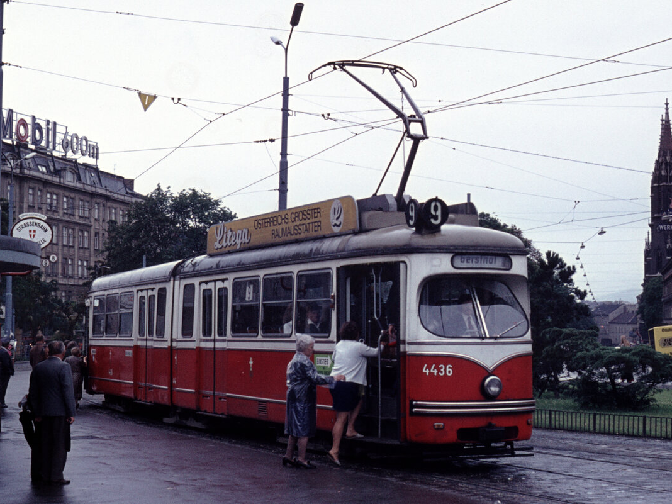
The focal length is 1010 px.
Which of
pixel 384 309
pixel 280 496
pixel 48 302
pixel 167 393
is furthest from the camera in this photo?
pixel 48 302

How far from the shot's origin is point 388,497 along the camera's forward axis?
9832mm

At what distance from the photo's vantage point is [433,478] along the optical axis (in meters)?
11.2

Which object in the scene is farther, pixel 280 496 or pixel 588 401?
pixel 588 401

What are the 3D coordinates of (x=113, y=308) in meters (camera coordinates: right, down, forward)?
(-4.98, 1.27, 22.67)

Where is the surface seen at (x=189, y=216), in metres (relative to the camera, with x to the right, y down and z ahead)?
(-10.63, -2.60, 73.17)

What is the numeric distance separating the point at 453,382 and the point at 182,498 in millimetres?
3551

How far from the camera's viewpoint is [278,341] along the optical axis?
1462 cm

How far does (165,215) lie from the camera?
72367 mm

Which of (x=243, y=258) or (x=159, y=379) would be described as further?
(x=159, y=379)

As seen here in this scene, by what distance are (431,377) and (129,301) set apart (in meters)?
11.3

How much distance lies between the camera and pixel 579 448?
49.1 ft

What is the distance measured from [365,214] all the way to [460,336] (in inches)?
90.6

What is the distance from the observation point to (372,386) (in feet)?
40.9

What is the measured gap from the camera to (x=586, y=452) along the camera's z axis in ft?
47.0

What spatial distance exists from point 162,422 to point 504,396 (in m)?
10.2

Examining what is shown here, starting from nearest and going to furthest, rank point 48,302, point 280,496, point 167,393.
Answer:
1. point 280,496
2. point 167,393
3. point 48,302

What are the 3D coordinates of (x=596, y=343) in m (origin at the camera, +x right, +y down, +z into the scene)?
(6.74, 2.38, 26.09)

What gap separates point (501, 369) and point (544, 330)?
16.0 m

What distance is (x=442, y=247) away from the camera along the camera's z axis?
12.1 m

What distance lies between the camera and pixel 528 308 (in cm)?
1259

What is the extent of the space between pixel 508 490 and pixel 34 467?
5144mm
